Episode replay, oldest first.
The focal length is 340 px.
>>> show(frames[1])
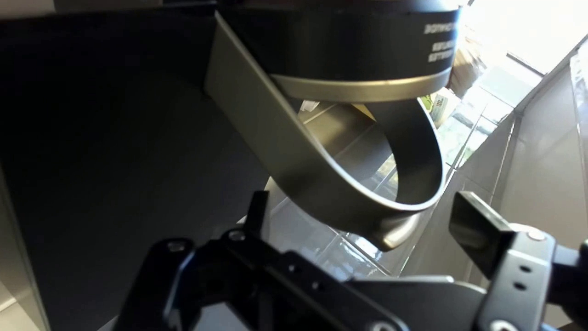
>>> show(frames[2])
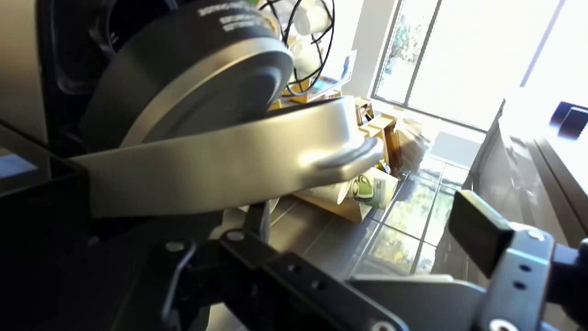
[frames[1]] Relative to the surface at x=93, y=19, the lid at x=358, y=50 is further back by 2.8 centimeters.
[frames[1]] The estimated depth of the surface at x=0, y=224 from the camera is 12.3 centimeters.
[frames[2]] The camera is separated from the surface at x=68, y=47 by 17.1 centimeters.
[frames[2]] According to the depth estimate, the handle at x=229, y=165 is 14.3 centimeters from the camera.
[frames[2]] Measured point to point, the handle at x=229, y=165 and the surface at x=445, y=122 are 366.7 centimeters apart.
